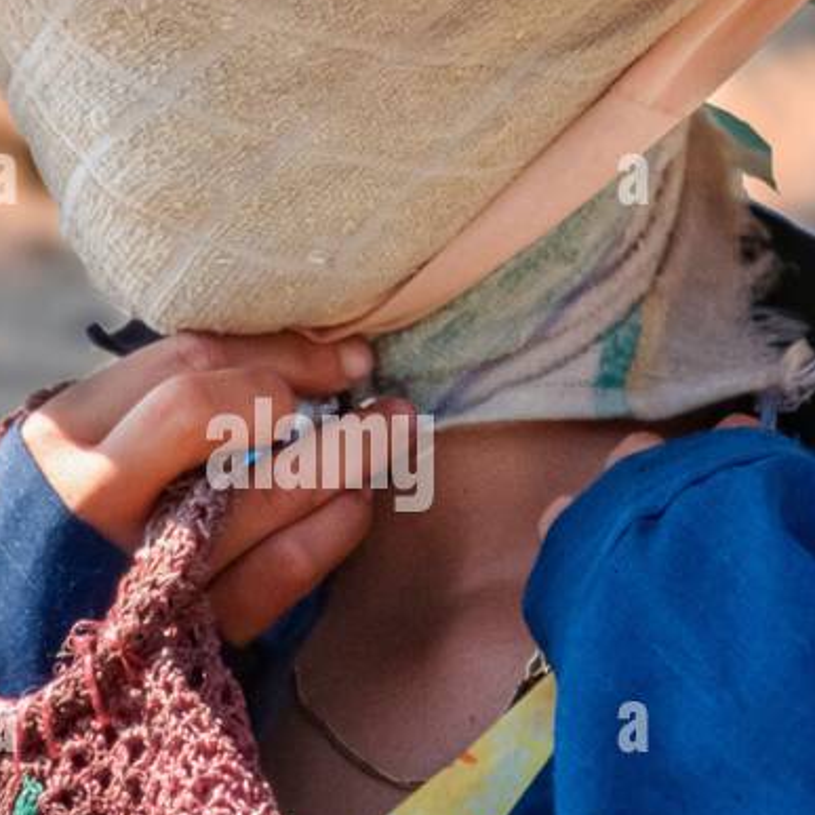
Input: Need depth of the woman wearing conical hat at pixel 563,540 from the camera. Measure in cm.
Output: About 125.4 centimeters.
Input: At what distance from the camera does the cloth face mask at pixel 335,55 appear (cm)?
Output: Looks like 126.6 centimeters.
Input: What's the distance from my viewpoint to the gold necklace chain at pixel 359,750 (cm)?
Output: The depth is 132.9 centimeters.
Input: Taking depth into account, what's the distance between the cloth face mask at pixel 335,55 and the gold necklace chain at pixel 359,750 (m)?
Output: 0.187 meters
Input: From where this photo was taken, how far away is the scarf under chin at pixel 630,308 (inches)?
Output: I'd estimate 52.1 inches.
